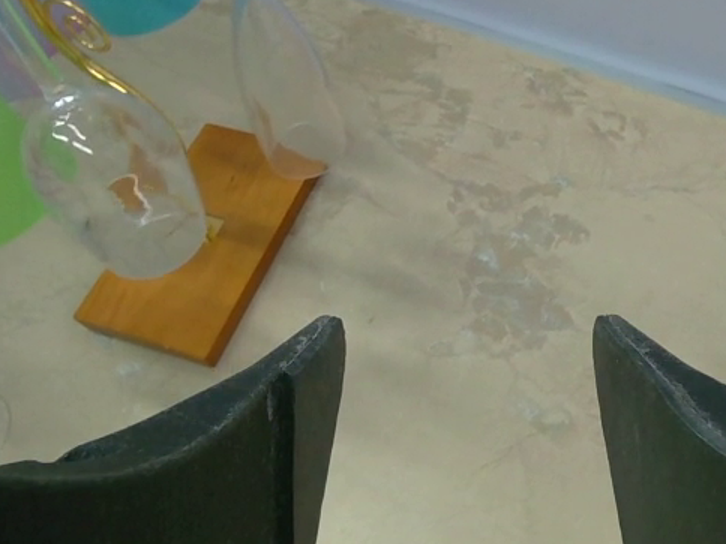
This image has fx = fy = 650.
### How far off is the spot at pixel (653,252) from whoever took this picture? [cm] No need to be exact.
Approximately 51cm.

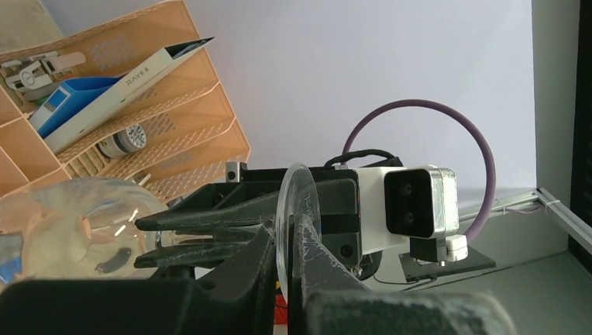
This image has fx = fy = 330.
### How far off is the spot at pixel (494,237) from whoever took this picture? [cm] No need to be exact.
Approximately 257cm.

